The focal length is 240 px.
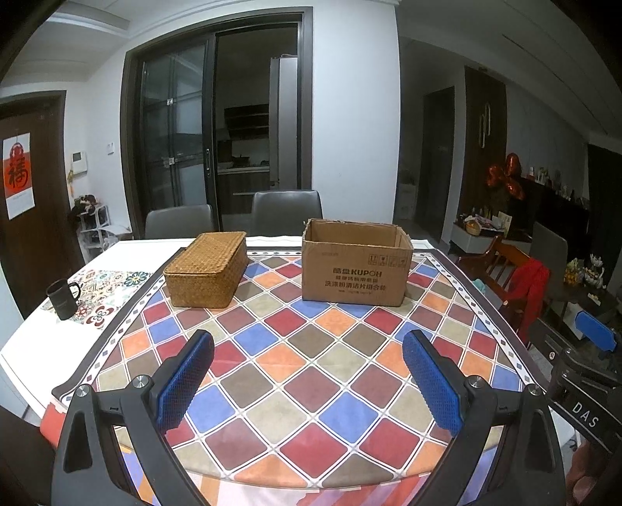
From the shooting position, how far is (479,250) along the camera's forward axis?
210.8 centimetres

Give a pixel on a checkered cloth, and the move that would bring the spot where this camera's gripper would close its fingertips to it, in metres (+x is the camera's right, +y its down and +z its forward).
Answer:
(311, 362), offset (0.005, 0.134, 0.262)

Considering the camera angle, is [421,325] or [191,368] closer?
[191,368]

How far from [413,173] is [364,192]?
2.446 m

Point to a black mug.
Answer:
(64, 297)

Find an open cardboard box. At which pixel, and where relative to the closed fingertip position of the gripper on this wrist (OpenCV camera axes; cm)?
(355, 266), offset (9.8, -3.1, 35.9)

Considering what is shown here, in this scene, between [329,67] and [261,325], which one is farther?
[329,67]

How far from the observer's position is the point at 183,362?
8.2 centimetres

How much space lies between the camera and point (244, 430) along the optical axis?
27.0 cm

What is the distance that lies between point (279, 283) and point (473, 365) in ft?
1.641

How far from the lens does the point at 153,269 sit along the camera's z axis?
0.687 meters

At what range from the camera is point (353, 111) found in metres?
1.312

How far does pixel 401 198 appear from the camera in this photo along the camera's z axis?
11.475 feet

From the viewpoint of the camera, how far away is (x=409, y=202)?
351.2cm

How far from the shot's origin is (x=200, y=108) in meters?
1.380

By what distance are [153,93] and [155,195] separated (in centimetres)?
90.1

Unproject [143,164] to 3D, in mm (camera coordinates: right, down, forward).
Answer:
(-1391, -847, 1540)

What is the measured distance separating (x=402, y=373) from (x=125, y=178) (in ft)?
7.315

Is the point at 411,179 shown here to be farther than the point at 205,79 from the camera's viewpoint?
Yes

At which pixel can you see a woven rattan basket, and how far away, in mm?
(206,268), 496 mm

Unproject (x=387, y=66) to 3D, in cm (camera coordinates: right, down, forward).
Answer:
(53.6, -133.7, 113.8)
